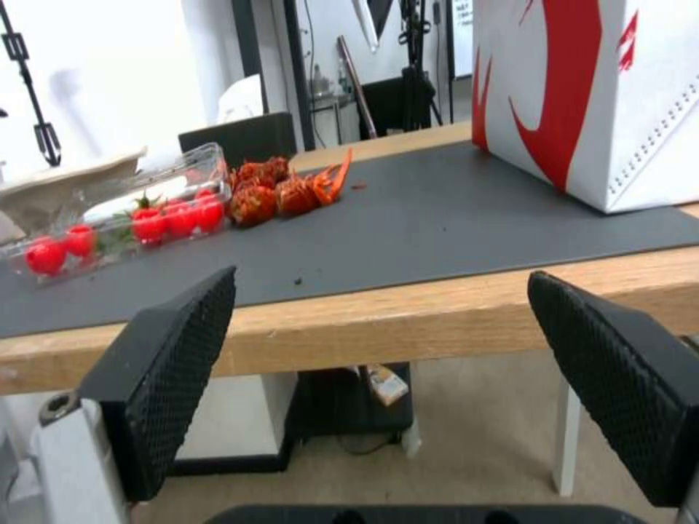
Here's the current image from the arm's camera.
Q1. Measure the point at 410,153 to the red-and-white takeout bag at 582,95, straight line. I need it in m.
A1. 0.336

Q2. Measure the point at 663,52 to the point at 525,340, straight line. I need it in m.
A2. 0.151

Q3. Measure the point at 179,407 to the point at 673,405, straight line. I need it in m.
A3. 0.106

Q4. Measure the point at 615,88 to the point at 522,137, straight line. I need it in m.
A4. 0.108

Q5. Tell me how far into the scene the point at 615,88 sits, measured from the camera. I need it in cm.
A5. 20.5

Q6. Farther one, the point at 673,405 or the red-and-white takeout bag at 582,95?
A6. red-and-white takeout bag at 582,95

